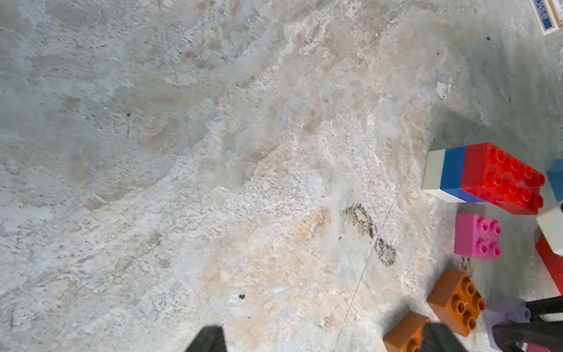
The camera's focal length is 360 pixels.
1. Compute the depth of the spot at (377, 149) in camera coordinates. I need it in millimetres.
approximately 272 mm
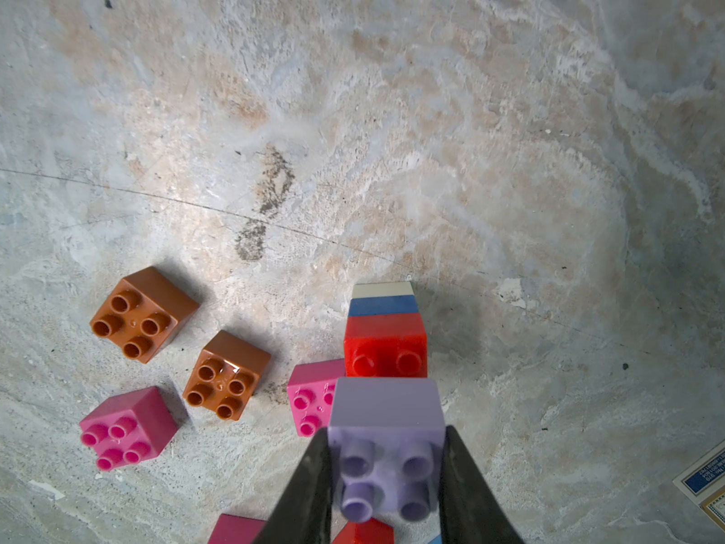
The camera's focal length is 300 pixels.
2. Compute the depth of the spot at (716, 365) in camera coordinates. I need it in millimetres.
approximately 175 mm
